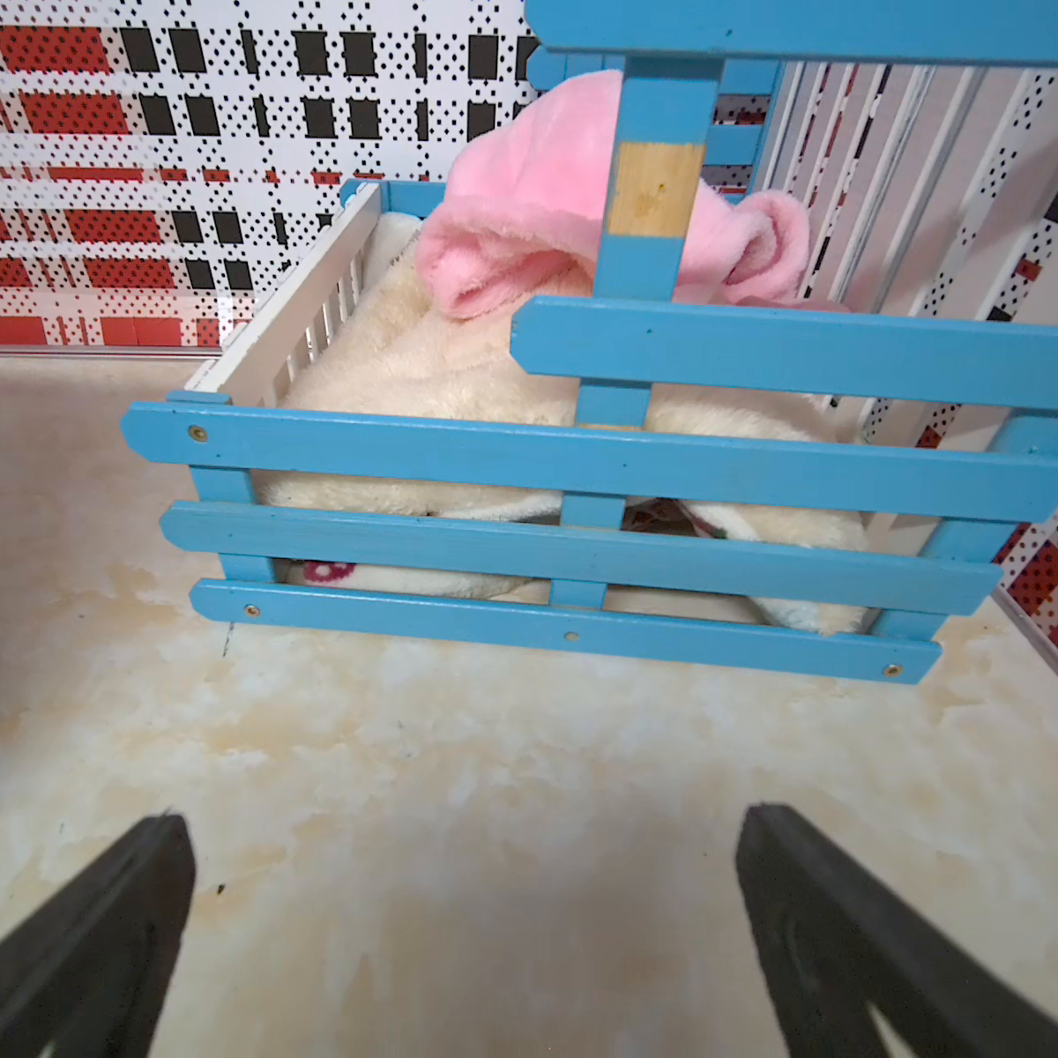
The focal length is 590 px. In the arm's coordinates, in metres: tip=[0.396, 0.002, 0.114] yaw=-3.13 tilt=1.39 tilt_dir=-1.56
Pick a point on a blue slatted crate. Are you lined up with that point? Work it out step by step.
Blue slatted crate: at (614, 458)
Where the gripper would land if it went straight down: (457, 1056)
Gap right in the picture ≈ 0.047 m
Gap up in the picture ≈ 0.118 m
Picture right, in the arm's axes = (cos(yaw), sin(yaw)) = (cos(-3.13), sin(-3.13)) = (-1.000, -0.012)
Picture up, in the arm's axes = (-sin(yaw), cos(yaw)) = (0.012, -1.000)
Move = gap right × picture right + gap up × picture up = 0.047 × (-1.000, -0.012) + 0.118 × (0.012, -1.000) = (-0.046, -0.119) m
New position = tip + move = (0.396, 0.002) + (-0.046, -0.119) = (0.350, -0.117) m
Distance to move = √((-0.046)² + (-0.119)²) = 0.128 m
Lined up (within 0.02 m)? 0.128 ≥ 0.02, so no
